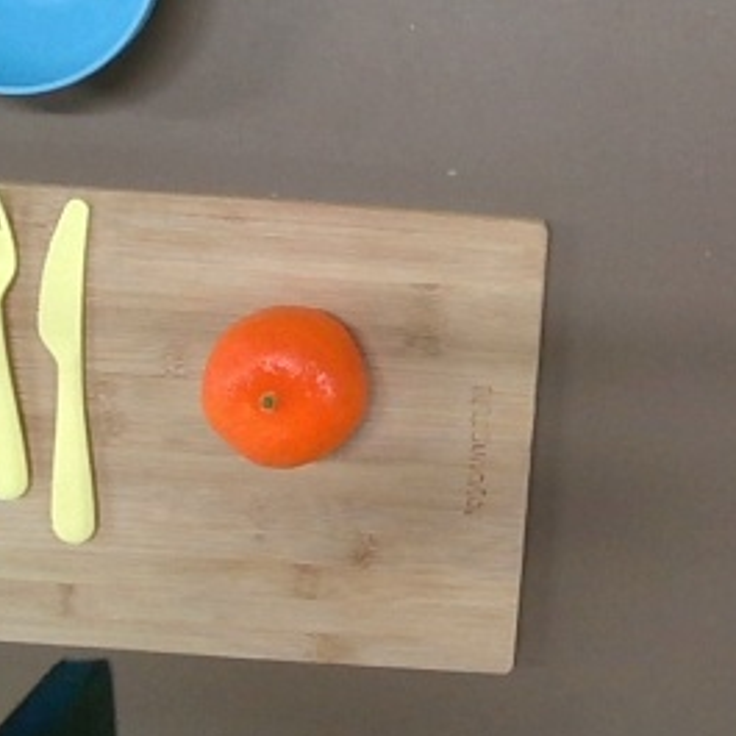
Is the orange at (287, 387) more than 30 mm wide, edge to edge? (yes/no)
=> yes
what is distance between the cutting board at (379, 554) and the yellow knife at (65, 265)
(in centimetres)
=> 21.3
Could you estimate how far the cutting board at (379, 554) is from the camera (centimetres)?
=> 55.4
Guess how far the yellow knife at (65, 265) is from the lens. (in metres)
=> 0.526
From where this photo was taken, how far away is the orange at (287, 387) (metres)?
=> 0.481
